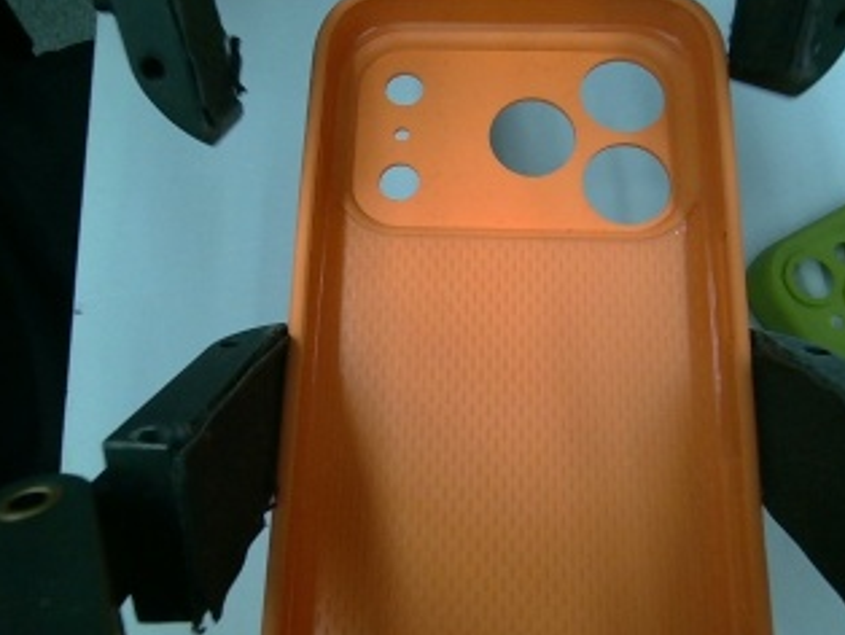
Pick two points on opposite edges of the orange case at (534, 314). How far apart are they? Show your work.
True size ≈ 6.8 cm
Opposite edges: (291, 314), (744, 314)
Size in pixels = 744 − 291 = 453 px
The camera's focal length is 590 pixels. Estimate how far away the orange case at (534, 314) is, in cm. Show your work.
Depth = focal length × true size ÷ size in pixels = 590 × 6.8 ÷ 453 = 8.9 cm
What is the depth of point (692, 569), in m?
0.086
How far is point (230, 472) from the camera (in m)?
0.069
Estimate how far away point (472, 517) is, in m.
0.087
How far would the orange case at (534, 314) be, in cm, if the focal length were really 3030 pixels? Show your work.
Depth = focal length × true size ÷ size in pixels = 3030 × 6.8 ÷ 453 = 45.5 cm
